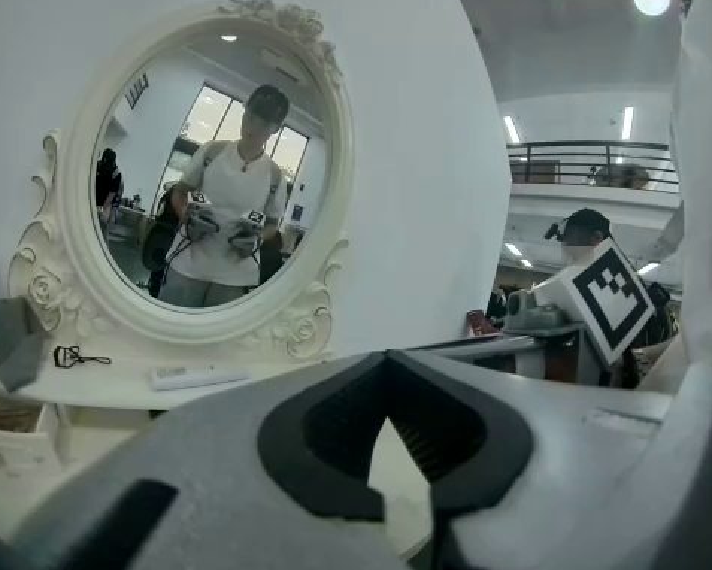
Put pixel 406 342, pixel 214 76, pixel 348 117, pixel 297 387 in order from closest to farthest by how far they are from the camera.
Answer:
pixel 297 387
pixel 214 76
pixel 348 117
pixel 406 342

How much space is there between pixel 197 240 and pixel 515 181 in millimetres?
4073

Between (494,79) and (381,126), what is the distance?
3.782 metres

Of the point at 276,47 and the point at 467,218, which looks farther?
the point at 467,218

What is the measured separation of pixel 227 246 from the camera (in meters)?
0.418

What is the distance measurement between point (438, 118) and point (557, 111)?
3.345 meters

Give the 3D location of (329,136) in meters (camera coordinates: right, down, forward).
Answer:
(-0.068, -0.338, 0.448)

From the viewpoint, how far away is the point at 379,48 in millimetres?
405

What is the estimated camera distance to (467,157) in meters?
0.839

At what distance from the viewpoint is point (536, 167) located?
250.7cm

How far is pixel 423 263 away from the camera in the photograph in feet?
2.587

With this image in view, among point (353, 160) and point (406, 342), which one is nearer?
point (353, 160)

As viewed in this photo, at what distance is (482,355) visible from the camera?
0.410 feet

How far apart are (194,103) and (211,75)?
0.210ft

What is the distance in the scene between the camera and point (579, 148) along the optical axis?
6.032 feet

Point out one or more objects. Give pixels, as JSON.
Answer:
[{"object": "oval mirror", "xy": [215, 170]}]

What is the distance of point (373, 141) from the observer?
0.498 m

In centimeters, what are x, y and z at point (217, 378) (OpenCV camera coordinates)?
(-25.0, 17.5, 37.8)
